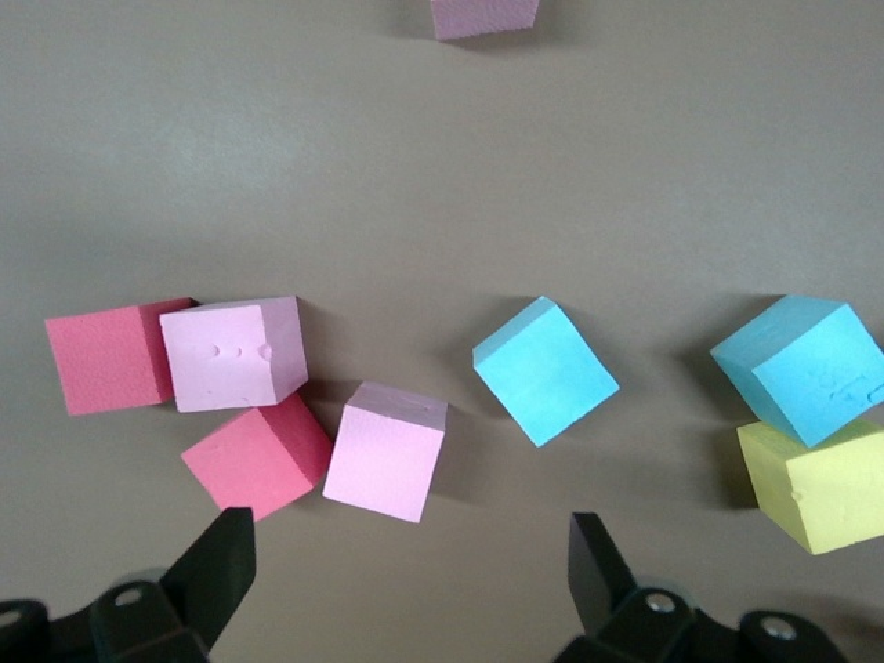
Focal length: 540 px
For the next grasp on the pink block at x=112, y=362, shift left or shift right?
left

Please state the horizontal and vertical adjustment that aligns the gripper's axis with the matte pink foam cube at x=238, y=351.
left 4.4 inches / up 1.6 inches

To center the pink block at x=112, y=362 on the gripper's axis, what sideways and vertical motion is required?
left 7.4 inches / up 1.3 inches

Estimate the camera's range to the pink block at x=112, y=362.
12.4 inches

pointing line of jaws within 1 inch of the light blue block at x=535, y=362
no

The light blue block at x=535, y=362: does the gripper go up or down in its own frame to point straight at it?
up

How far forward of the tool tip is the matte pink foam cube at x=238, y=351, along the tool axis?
5.9 inches

